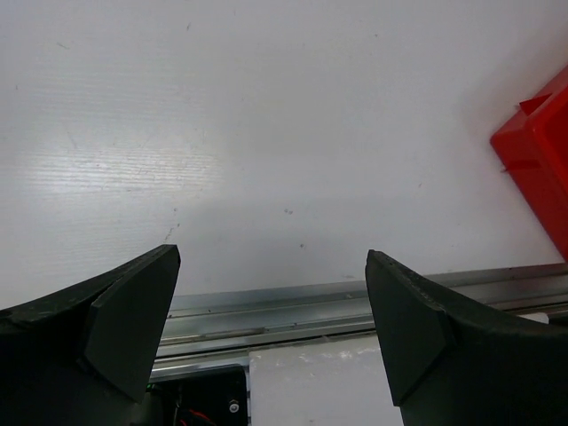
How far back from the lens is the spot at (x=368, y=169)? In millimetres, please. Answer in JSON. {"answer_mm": 398}
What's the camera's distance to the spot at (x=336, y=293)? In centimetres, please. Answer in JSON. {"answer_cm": 40.1}
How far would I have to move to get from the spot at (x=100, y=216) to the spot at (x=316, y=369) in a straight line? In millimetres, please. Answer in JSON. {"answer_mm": 280}
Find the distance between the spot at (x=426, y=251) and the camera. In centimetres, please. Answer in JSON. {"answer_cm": 42.4}
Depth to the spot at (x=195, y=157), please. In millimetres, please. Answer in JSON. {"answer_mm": 353}
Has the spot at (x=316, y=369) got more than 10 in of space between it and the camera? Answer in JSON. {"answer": true}
